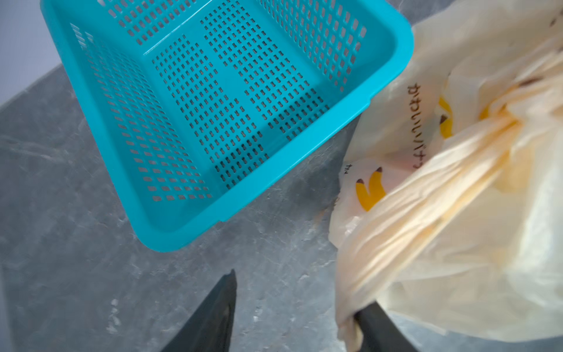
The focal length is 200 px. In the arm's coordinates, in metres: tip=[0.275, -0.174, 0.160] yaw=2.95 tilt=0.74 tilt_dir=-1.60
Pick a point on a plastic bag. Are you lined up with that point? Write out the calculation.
Plastic bag: pixel (474, 171)
Where the gripper would land if it went straight down: (300, 253)
Gap right in the image ≈ 0.074 m
Gap up in the image ≈ 0.043 m
Image right, in the arm's axes = (cos(yaw), sin(yaw)) = (cos(2.95), sin(2.95)) = (-0.982, 0.190)
Image up, in the arm's axes = (-sin(yaw), cos(yaw)) = (-0.190, -0.982)
Move = gap right × image right + gap up × image up = 0.074 × (-0.982, 0.190) + 0.043 × (-0.190, -0.982) = (-0.081, -0.028) m
Target = tip + move = (0.275, -0.174) + (-0.081, -0.028) = (0.194, -0.202) m
Length of the move = √((-0.081)² + (-0.028)²) = 0.086 m
Lined up (within 0.02 m)? 0.086 ≥ 0.02, so no
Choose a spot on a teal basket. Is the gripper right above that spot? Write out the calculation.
Teal basket: pixel (215, 88)
Where the gripper would land if it went straight down: (300, 253)
Gap right in the image ≈ -0.120 m
Gap up in the image ≈ 0.214 m
Image right, in the arm's axes = (cos(yaw), sin(yaw)) = (cos(2.95), sin(2.95)) = (-0.982, 0.190)
Image up, in the arm's axes = (-sin(yaw), cos(yaw)) = (-0.190, -0.982)
Move = gap right × image right + gap up × image up = -0.120 × (-0.982, 0.190) + 0.214 × (-0.190, -0.982) = (0.077, -0.233) m
Target = tip + move = (0.275, -0.174) + (0.077, -0.233) = (0.352, -0.407) m
Length of the move = √(0.077² + (-0.233)²) = 0.245 m
Lined up (within 0.02 m)? 0.245 ≥ 0.02, so no
